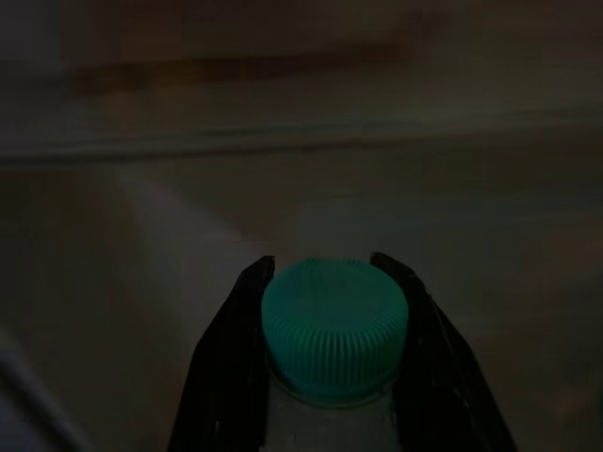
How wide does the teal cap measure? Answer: 0.025 metres
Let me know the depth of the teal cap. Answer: 0.067 metres
